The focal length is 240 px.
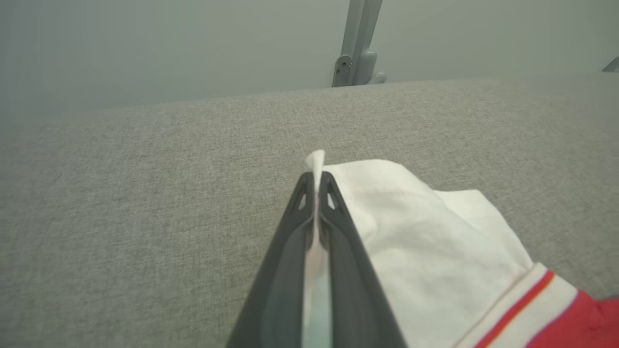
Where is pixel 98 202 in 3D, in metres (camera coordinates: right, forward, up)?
(-0.108, 0.117, -0.019)

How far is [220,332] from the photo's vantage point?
8.9 centimetres

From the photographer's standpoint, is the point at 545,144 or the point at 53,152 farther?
the point at 545,144

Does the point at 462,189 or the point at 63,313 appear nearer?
the point at 63,313

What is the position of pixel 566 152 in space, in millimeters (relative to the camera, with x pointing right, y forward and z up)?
(185, 162, 10)

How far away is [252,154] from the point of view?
141mm

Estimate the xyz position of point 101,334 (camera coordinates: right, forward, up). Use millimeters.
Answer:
(-80, 85, -65)

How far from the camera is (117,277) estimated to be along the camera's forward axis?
97 millimetres

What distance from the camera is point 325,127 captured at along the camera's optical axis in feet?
0.52

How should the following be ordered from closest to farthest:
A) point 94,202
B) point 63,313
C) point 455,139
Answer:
point 63,313 → point 94,202 → point 455,139

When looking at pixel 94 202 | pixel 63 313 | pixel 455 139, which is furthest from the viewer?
pixel 455 139

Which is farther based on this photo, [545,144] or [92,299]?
[545,144]

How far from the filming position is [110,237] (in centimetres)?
10.7

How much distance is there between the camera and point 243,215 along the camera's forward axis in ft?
0.39

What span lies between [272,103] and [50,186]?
0.450ft

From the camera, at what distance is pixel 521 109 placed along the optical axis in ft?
0.62

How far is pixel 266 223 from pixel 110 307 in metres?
0.07

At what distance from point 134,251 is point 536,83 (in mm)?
348

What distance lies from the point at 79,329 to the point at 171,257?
40 mm

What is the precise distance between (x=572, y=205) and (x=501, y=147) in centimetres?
5.2

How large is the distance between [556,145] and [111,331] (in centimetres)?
28.1

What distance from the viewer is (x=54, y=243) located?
0.10m

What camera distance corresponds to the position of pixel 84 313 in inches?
3.47
